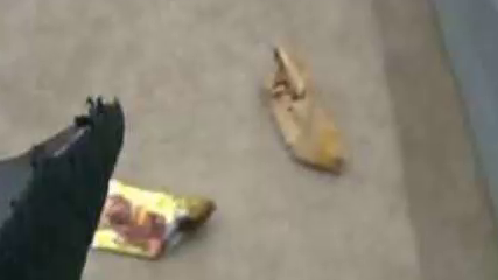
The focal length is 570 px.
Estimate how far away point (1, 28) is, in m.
0.945
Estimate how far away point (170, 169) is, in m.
0.770
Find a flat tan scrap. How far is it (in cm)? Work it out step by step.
Pixel: (301, 118)
Endpoints: (273, 71), (332, 173)
Span in pixels = √((332 − 273)² + (173 − 71)²) = 118 px
Physical span ≈ 16.3 cm
Depth = focal length × physical span ÷ span in pixels = 570 × 16.3 ÷ 118 = 78.7 cm
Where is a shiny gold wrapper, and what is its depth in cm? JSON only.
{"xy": [148, 222], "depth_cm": 68.5}
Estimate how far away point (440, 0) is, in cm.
109.1
